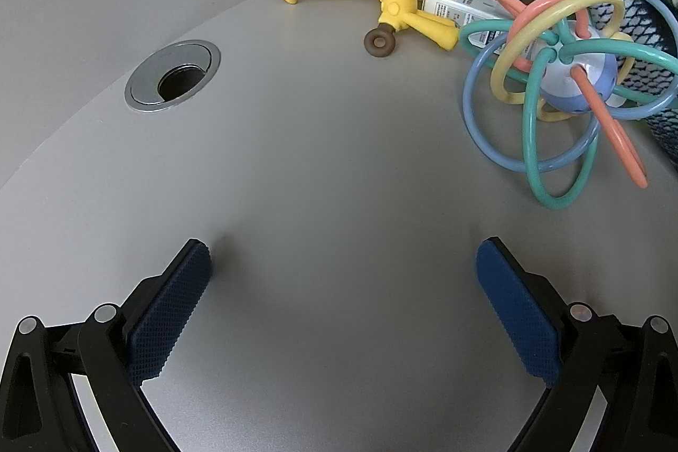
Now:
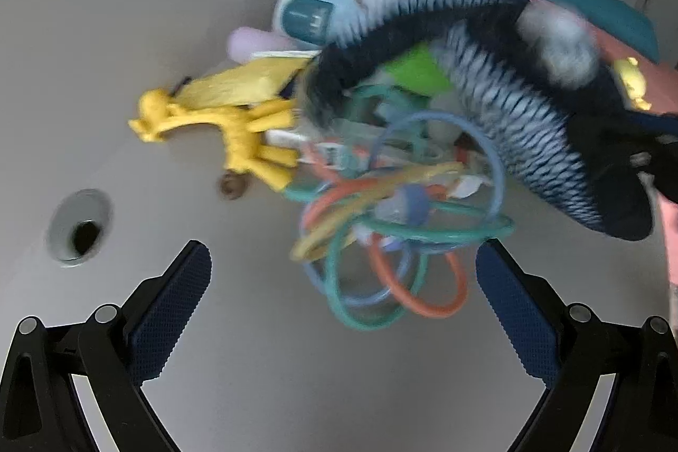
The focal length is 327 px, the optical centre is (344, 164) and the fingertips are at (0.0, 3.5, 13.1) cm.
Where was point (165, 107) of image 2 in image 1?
out of view
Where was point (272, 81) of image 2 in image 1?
out of view
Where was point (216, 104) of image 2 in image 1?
out of view
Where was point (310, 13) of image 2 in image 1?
out of view
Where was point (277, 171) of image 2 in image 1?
[442, 28]
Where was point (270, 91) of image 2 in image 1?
out of view
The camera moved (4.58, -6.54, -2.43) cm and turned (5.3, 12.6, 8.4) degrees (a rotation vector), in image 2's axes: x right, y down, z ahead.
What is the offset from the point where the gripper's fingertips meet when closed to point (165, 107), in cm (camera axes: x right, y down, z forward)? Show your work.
In image 1: out of view, so can't triangulate
Depth by eye ≈ 20.7 cm
Right of the camera ≈ -12.9 cm
Down from the camera ≈ -4.0 cm
Offset = (right, down, depth) - fingertips = (-12.9, -4.0, 20.7) - (0.0, 3.5, 13.1) = (-12.9, -7.5, 7.6) cm
Would closing now pinch that exact spot? no
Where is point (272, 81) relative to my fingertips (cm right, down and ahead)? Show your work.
In image 1: out of view, so can't triangulate
Depth by eye ≈ 19.2 cm
Right of the camera ≈ -4.4 cm
Down from the camera ≈ -5.1 cm
Offset = (right, down, depth) - fingertips = (-4.4, -5.1, 19.2) - (0.0, 3.5, 13.1) = (-4.4, -8.6, 6.1) cm
Would closing now pinch that exact spot? no
